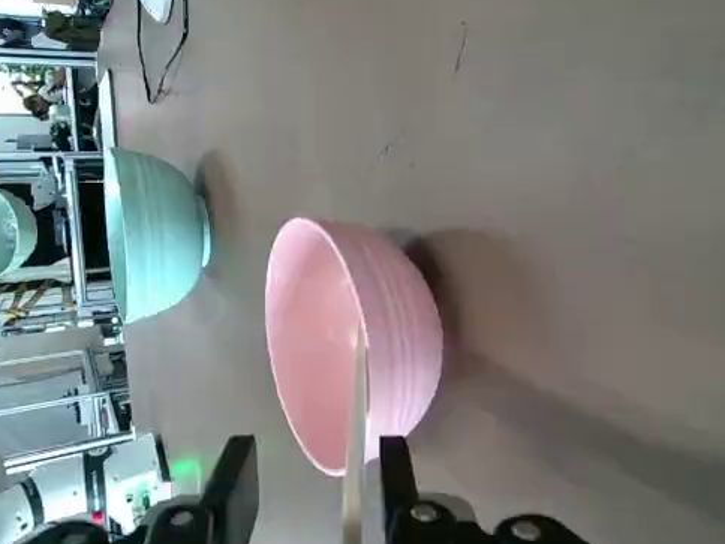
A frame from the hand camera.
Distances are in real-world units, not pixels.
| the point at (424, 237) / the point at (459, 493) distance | 12.2 cm. |
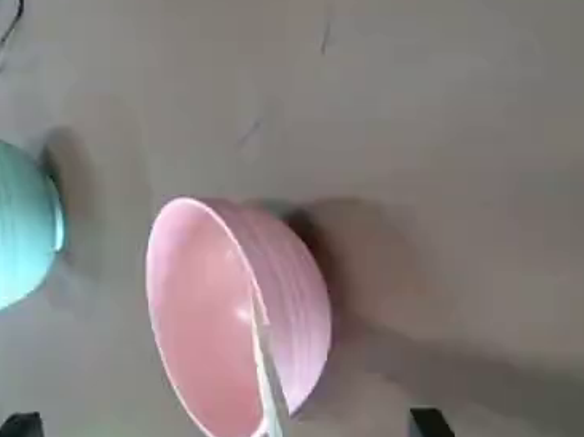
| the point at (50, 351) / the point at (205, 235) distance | 57.9 cm. |
